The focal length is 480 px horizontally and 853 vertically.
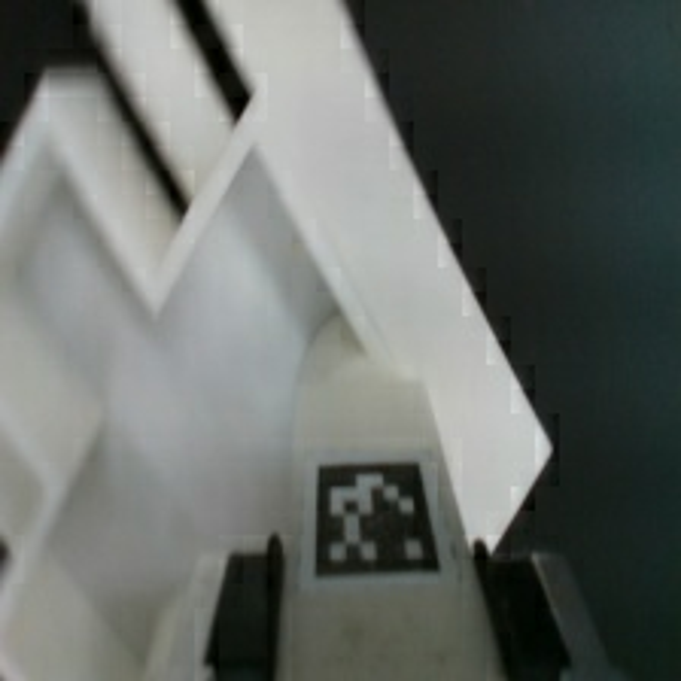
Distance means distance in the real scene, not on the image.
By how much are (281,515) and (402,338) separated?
2.27 inches

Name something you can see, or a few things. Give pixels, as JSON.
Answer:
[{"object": "small tagged block", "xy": [372, 503]}]

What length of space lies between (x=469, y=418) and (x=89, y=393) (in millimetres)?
108

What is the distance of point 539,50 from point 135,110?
0.11 meters

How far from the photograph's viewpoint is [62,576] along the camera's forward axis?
0.487 feet

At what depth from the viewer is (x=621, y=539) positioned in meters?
0.17

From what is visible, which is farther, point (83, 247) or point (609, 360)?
point (609, 360)

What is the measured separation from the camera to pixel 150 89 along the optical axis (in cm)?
12.0

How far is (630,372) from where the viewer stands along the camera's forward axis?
16.1 cm

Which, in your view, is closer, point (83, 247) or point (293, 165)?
point (293, 165)

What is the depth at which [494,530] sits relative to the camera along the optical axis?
0.437 ft

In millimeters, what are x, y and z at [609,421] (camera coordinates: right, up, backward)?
(89, -16, -163)

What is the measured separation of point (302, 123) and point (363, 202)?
18 mm

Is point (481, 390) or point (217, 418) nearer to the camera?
point (481, 390)

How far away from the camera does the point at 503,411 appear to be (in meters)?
0.13

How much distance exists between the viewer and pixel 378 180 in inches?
4.49

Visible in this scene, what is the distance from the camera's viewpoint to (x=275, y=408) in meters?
0.15

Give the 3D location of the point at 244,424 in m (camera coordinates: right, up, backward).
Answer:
(-0.031, -0.015, -0.148)
